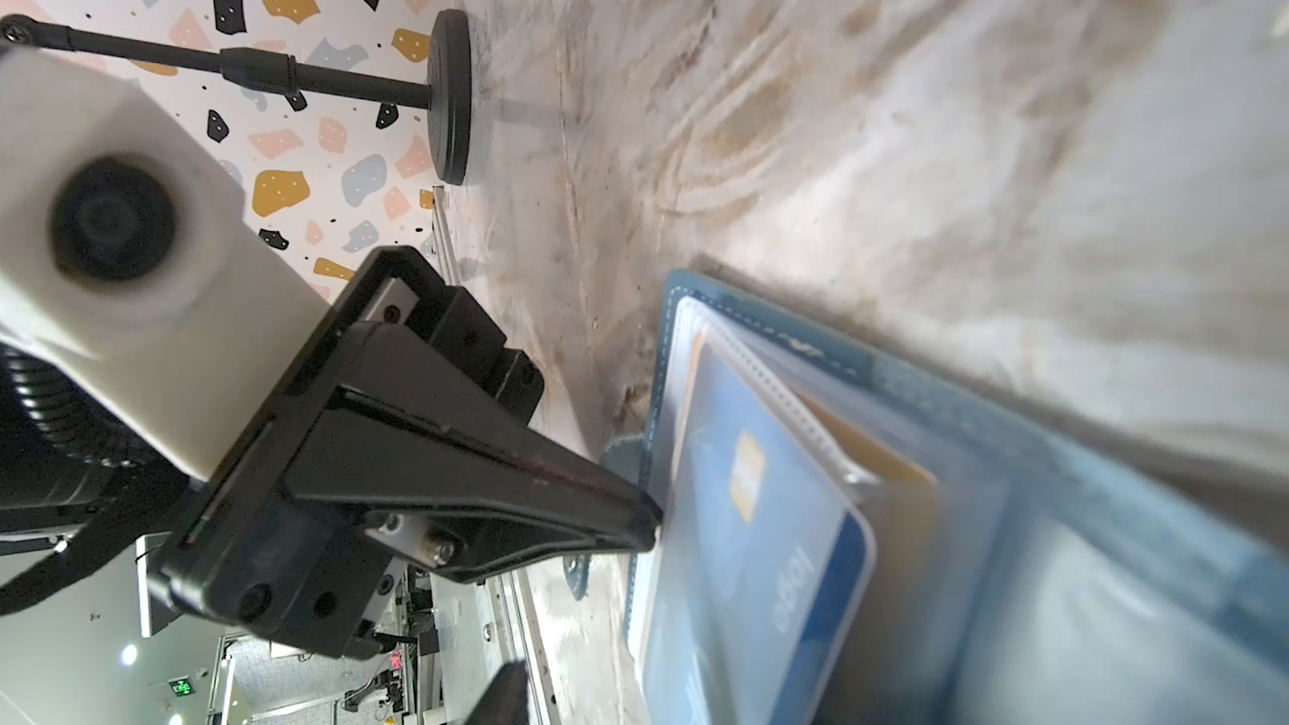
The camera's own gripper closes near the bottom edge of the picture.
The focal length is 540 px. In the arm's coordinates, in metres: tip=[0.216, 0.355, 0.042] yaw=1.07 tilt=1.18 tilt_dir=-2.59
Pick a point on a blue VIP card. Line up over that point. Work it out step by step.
Blue VIP card: pixel (751, 554)
Going straight down, the gripper lands at: (688, 677)
Offset right in the image ≈ 0.018 m
Offset up in the image ≈ 0.026 m
Image right, in the arm's axes = (cos(yaw), sin(yaw)) = (cos(1.07), sin(1.07)) = (0.480, 0.877)
Image up, in the arm's axes = (-sin(yaw), cos(yaw)) = (-0.877, 0.480)
Move = offset right × image right + offset up × image up = 0.018 × (0.480, 0.877) + 0.026 × (-0.877, 0.480) = (-0.014, 0.028) m
New position = tip + move = (0.216, 0.355) + (-0.014, 0.028) = (0.202, 0.383) m
Length of the move = √((-0.014)² + 0.028²) = 0.031 m
Already lined up (within 0.02 m)? 0.031 ≥ 0.02, so no
